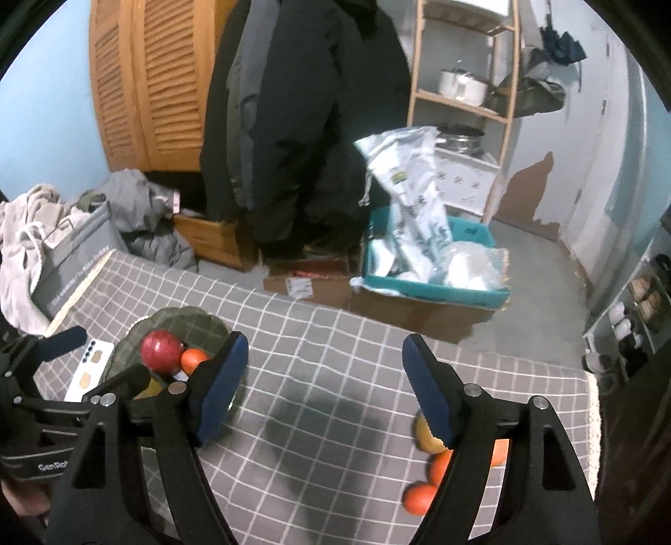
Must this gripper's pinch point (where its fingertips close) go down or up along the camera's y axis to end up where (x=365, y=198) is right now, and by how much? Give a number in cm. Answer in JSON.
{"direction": "up", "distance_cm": 18.9}

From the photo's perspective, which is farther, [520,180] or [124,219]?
[520,180]

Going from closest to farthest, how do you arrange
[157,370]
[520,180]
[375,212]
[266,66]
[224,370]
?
[224,370]
[157,370]
[266,66]
[375,212]
[520,180]

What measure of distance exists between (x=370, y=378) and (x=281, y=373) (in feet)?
0.420

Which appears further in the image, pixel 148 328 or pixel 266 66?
pixel 266 66

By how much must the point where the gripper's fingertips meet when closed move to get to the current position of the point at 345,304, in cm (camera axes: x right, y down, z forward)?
(6.3, 6.5, 66.6)

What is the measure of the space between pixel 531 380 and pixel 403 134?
0.539 meters

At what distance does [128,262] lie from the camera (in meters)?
0.486

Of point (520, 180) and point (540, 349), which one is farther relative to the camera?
point (520, 180)

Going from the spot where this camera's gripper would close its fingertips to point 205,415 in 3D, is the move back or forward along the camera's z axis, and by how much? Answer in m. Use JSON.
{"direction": "back", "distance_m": 0.066}

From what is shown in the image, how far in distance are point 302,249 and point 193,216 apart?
1.499 feet

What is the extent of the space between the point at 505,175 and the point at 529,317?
2.049 ft

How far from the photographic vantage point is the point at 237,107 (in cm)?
47.9

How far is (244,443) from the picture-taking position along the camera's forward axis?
259 millimetres

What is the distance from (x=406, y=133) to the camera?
475 mm

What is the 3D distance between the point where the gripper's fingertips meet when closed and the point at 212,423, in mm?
74

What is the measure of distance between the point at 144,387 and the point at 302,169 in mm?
541

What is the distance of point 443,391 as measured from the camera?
72 mm

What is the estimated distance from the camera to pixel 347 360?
0.362 m

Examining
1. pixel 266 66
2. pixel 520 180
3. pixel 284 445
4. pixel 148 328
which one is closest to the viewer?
pixel 284 445

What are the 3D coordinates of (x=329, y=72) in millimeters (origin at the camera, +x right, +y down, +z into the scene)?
(10, -423, 431)

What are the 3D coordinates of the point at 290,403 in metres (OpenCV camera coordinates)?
(-0.044, 0.173, 0.305)

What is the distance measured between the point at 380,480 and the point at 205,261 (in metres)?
1.029

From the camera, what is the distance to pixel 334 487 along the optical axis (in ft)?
0.773

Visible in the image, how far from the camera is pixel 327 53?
16.07 inches

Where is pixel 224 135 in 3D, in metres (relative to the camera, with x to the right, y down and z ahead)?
(-0.247, -0.334, 0.540)

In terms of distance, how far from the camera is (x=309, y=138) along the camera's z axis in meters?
0.494
